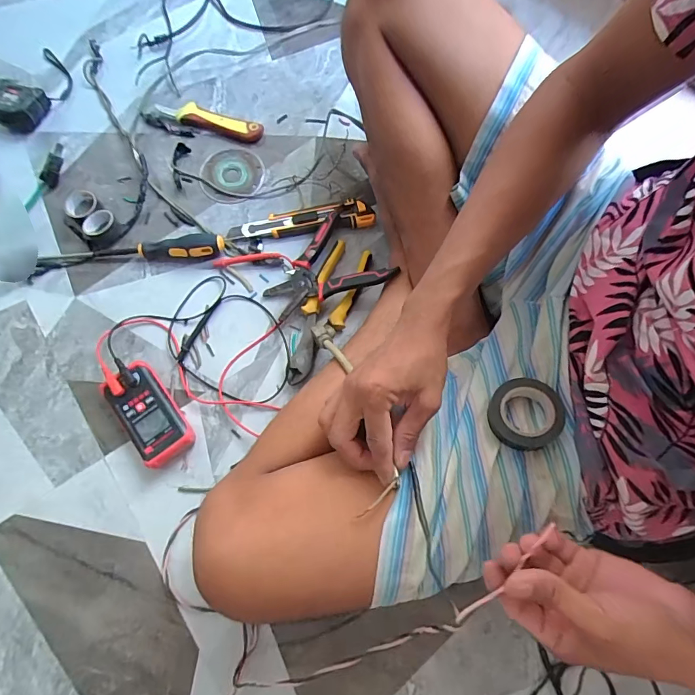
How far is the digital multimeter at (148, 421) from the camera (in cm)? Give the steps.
Edges: (107, 368), (165, 465)
Actual size across the view ≈ 13.3 cm
Apparent size = √((165 − 107)² + (465 − 368)²) = 113 px
Focal length ≈ 420 px
Depth = focal length × actual size / apparent size = 420 × 13.3 / 113 = 49.4 cm
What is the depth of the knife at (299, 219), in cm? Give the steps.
Edges: (230, 229), (374, 211)
Actual size across the view ≈ 19.8 cm
Apparent size = √((374 − 230)² + (229 − 211)²) = 145 px
Depth = focal length × actual size / apparent size = 420 × 19.8 / 145 = 57.4 cm
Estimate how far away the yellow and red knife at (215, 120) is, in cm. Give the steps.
Edges: (155, 105), (262, 136)
Actual size across the view ≈ 16.5 cm
Apparent size = √((262 − 155)² + (136 − 105)²) = 111 px
Depth = focal length × actual size / apparent size = 420 × 16.5 / 111 = 62.4 cm
